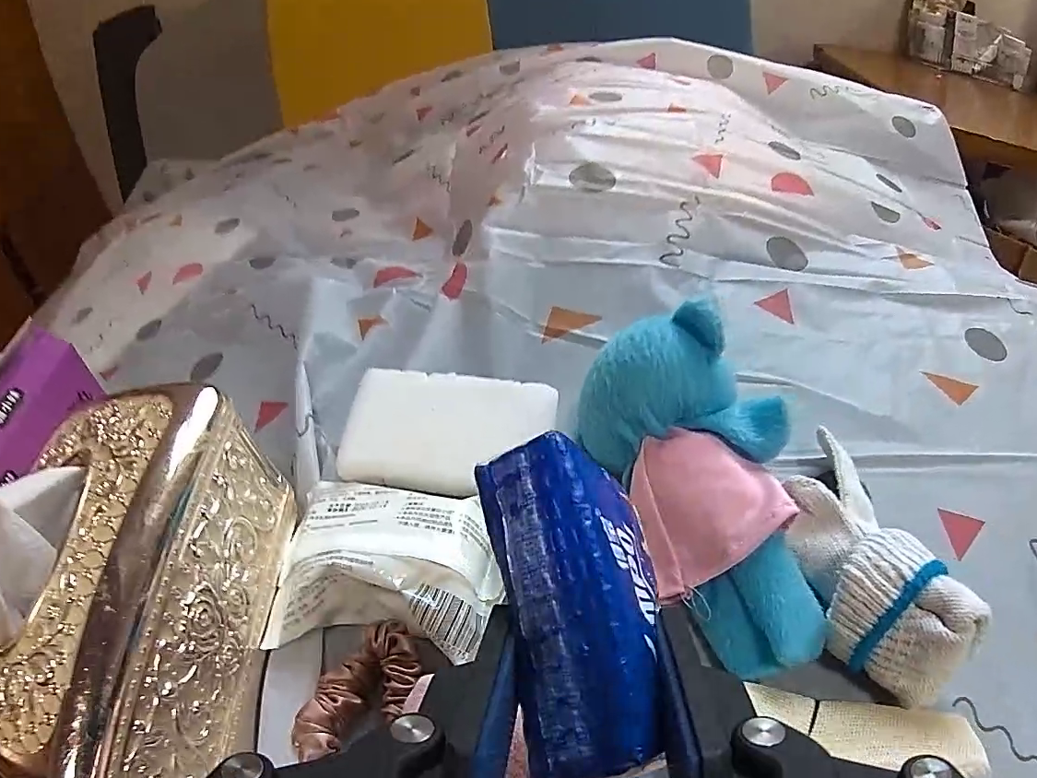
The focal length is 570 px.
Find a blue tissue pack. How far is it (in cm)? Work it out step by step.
Position in the image: (576, 611)
Edges: (515, 617), (656, 592)
Size in pixels = √((656 - 515)² + (617 - 592)²) = 143 px
True size ≈ 2.8 cm
Depth = focal length × true size / size in pixels = 570 × 2.8 / 143 = 11.2 cm
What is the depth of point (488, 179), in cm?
40.1
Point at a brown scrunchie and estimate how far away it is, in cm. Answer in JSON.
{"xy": [359, 685], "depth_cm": 19.4}
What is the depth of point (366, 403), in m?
0.253
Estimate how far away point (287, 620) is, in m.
0.197
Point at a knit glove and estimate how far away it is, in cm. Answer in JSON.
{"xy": [885, 611], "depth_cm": 16.3}
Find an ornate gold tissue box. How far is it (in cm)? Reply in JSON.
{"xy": [129, 611], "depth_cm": 13.1}
